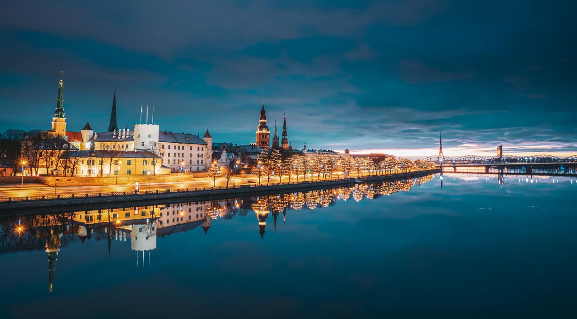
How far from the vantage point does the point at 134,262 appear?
1902 centimetres

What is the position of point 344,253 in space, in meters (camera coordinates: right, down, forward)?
(3.76, 6.29, 21.28)

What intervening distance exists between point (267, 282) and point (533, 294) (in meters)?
12.4

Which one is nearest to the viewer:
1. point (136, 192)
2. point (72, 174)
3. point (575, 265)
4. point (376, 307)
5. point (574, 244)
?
point (376, 307)

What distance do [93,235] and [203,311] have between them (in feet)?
51.5

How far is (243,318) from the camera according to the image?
491 inches

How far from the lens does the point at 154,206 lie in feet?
123

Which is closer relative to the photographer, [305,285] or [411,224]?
[305,285]

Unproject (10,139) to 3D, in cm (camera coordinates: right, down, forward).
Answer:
(-4892, -349, 5612)

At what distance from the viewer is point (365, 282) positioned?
637 inches

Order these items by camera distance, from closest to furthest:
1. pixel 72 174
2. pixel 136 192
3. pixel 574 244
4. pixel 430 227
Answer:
pixel 574 244 < pixel 430 227 < pixel 136 192 < pixel 72 174

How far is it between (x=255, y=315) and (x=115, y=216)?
79.4 feet

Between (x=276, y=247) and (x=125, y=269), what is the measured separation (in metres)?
9.69

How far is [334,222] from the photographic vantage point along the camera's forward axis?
32.2m

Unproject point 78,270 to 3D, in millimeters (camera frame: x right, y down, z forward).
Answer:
(-11332, 6003, 17203)

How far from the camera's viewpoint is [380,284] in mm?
15867

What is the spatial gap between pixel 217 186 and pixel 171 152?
89.8 ft

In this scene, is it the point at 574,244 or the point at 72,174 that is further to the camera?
the point at 72,174

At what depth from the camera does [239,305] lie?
13.6 m

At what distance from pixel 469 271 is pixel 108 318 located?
58.4 feet

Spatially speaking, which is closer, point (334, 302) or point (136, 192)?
point (334, 302)

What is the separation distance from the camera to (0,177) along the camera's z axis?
44.1 meters

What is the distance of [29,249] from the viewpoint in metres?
20.5
